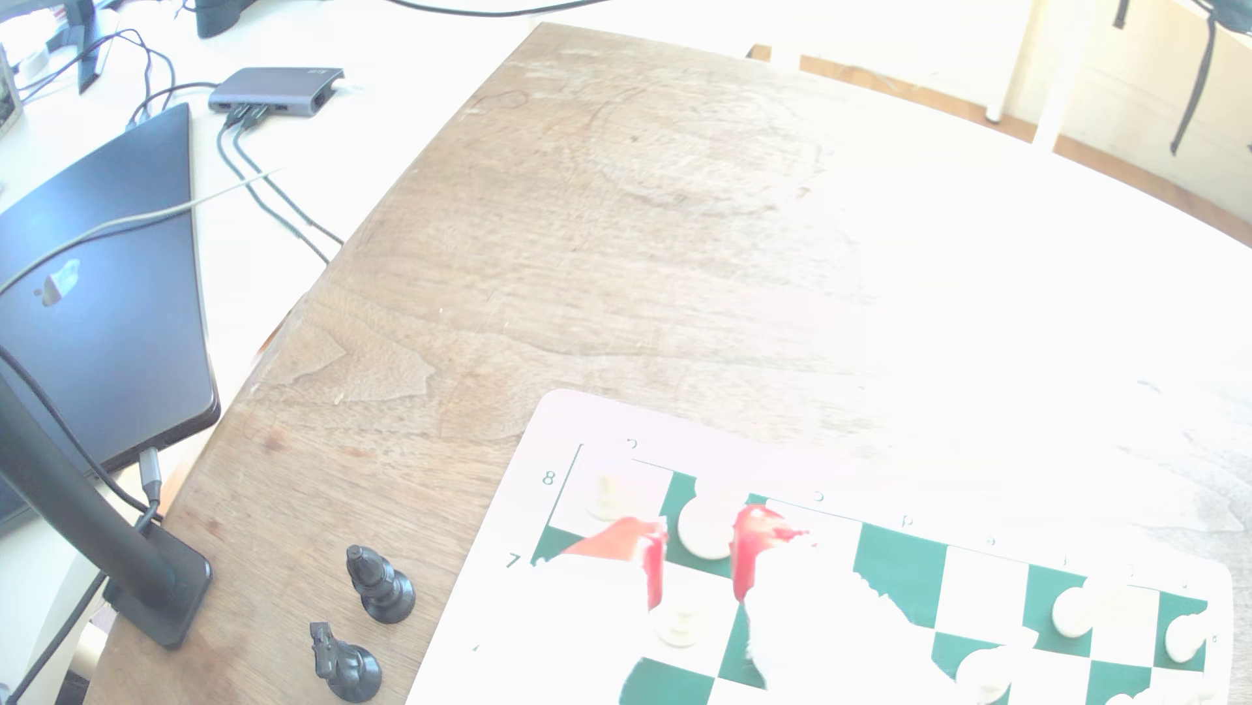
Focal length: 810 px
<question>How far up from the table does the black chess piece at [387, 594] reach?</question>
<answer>0.042 meters</answer>
